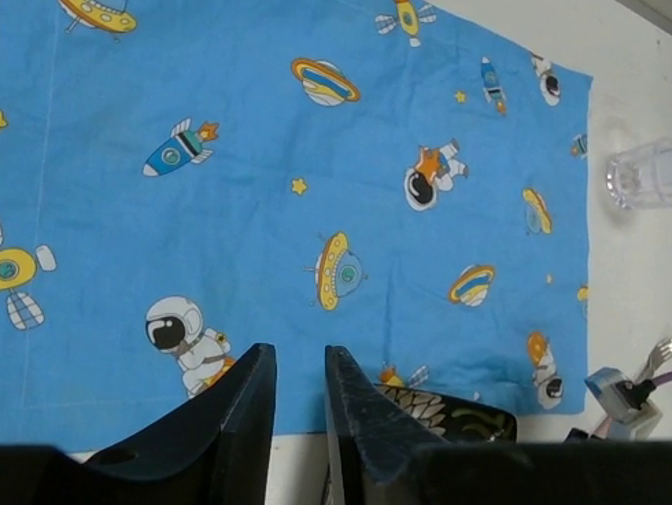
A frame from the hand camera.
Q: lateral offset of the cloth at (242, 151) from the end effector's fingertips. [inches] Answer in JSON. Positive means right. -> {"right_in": -2}
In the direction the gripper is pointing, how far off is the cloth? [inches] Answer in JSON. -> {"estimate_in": 9}
